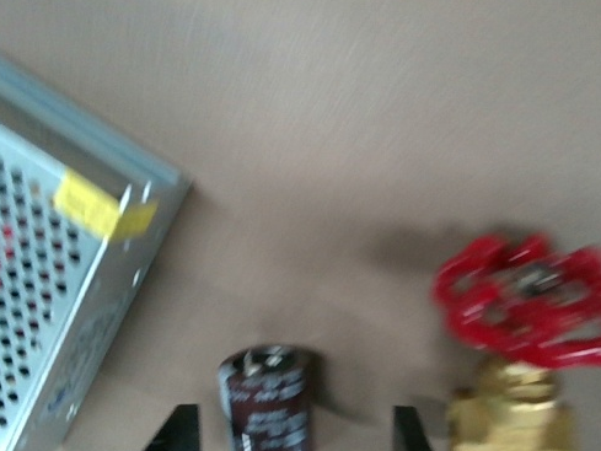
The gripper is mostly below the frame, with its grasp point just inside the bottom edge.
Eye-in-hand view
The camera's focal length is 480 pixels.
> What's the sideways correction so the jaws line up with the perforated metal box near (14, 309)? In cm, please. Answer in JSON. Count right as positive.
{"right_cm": -8.3}
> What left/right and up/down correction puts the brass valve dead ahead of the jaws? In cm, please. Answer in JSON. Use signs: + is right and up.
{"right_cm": 6.6, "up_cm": 1.9}
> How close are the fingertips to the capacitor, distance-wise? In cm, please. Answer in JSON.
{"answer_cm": 1.7}
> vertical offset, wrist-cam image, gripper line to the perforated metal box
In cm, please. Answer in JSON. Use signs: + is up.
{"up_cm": 5.0}
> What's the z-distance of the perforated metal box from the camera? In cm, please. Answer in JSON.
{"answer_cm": 14.2}
